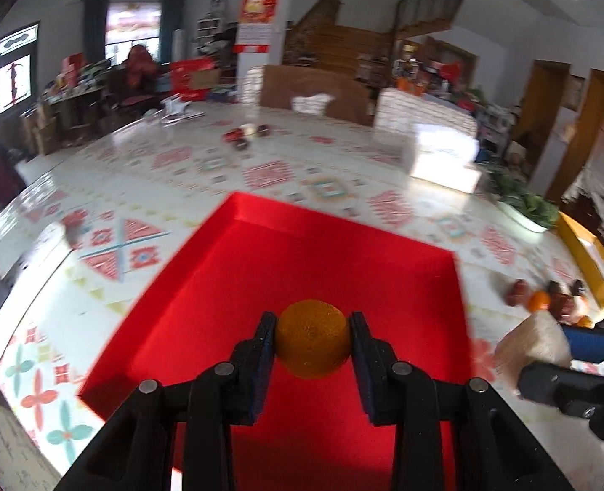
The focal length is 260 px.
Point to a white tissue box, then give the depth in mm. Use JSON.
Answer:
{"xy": [445, 161], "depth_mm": 397}

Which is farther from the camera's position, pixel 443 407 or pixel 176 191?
pixel 176 191

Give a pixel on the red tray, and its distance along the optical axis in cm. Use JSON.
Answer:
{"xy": [314, 262], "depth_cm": 24.0}

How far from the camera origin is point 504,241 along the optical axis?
12.85 inches

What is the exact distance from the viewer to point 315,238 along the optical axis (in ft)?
0.85

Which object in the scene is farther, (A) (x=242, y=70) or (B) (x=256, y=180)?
(A) (x=242, y=70)

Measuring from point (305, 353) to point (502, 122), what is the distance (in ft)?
14.23

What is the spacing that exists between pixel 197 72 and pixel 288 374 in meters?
2.81

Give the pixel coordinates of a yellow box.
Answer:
(587, 254)

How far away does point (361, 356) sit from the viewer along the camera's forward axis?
0.09m

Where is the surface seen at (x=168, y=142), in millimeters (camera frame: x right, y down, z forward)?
(-270, -207, 442)

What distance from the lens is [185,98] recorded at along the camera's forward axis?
2154 millimetres

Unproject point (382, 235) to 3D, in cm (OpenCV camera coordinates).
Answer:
(7.6, -1.0, 23.7)

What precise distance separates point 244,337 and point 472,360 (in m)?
0.16

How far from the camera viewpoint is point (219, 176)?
1.140ft

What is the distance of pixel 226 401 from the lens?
0.223 ft

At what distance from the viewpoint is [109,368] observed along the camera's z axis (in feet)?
0.39

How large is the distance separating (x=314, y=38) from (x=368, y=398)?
4.56 metres

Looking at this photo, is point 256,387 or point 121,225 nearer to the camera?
point 256,387

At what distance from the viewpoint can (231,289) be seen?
0.671 ft
